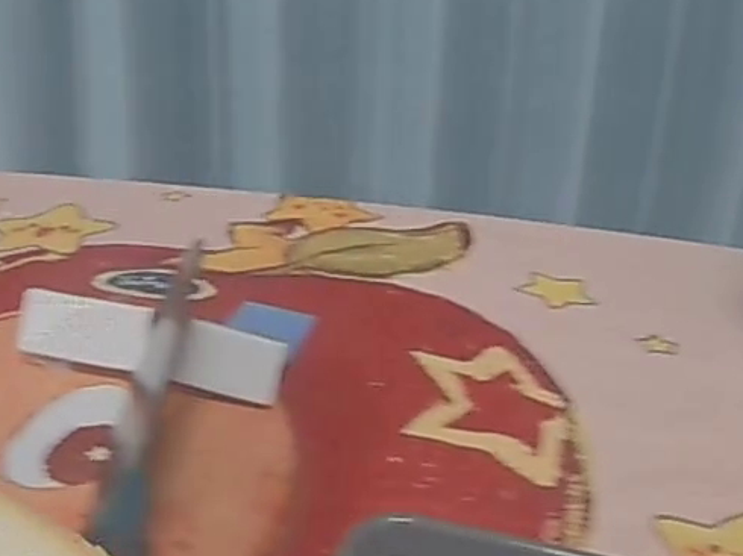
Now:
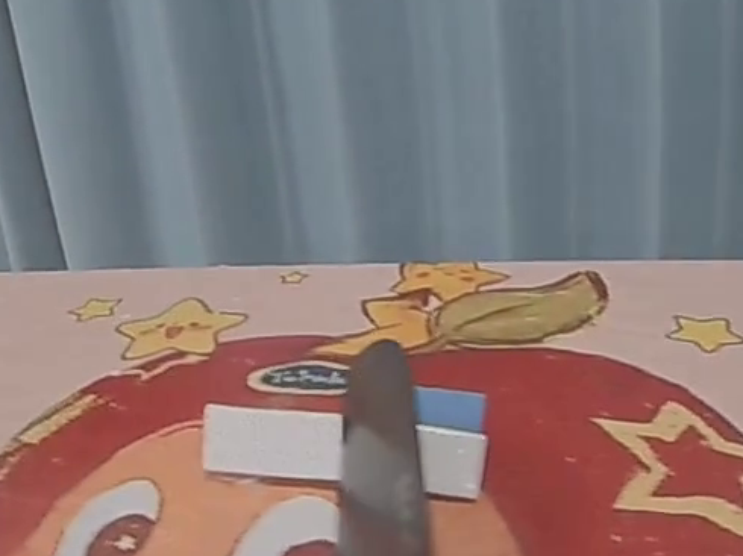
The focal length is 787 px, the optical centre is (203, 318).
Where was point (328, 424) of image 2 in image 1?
[139, 319]
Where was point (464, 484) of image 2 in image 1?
[263, 391]
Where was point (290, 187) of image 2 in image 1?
[222, 121]
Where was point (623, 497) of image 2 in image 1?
[416, 424]
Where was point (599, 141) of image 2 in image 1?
[529, 116]
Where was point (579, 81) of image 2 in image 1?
[516, 53]
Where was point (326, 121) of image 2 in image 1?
[263, 63]
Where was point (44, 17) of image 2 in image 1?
out of view
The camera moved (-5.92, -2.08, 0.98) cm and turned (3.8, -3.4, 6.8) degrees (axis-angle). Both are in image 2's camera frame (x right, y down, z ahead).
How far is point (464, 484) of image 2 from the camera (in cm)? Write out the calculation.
Same point in image 1: (263, 391)
Lens distortion: too large to triangulate
Depth by eye ≈ 30.0 cm
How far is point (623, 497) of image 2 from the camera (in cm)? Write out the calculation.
Same point in image 1: (416, 424)
Lens distortion: too large to triangulate
Depth by eye ≈ 28.4 cm
